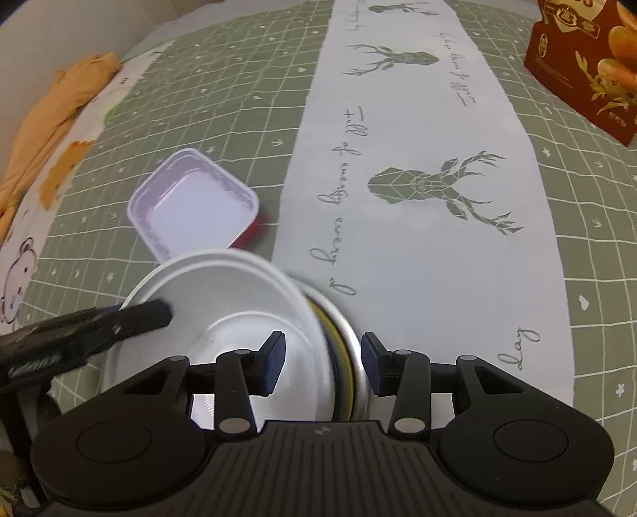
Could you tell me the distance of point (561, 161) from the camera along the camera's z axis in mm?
270

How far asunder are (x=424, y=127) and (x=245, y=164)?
228 mm

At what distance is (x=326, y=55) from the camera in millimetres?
427

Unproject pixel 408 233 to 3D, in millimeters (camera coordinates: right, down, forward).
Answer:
(81, -33, 271)

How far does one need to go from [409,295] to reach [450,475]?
0.708 ft

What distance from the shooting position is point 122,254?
0.33 meters

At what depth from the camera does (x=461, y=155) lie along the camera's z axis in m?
0.29

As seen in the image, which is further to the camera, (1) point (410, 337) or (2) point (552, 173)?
(2) point (552, 173)

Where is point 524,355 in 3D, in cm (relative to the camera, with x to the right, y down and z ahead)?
(17.6, 7.5, 20.6)

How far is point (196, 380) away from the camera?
0.268ft

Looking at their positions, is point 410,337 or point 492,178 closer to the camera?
point 410,337

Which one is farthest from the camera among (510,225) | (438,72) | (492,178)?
(438,72)

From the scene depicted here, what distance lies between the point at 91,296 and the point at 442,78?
597mm

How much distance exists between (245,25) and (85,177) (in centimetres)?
56.1

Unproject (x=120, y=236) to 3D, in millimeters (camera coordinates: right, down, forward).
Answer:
(-280, -45, 342)

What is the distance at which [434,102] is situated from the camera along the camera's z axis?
1.103 ft

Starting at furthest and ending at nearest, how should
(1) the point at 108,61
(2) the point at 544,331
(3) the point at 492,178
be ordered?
(1) the point at 108,61 → (3) the point at 492,178 → (2) the point at 544,331

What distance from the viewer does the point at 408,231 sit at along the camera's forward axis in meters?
0.27

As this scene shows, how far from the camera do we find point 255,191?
1.063 feet

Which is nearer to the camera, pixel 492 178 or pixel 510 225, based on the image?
pixel 510 225

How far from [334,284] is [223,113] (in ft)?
1.10

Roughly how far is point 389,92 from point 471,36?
0.31 m

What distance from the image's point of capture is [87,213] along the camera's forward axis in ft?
1.27
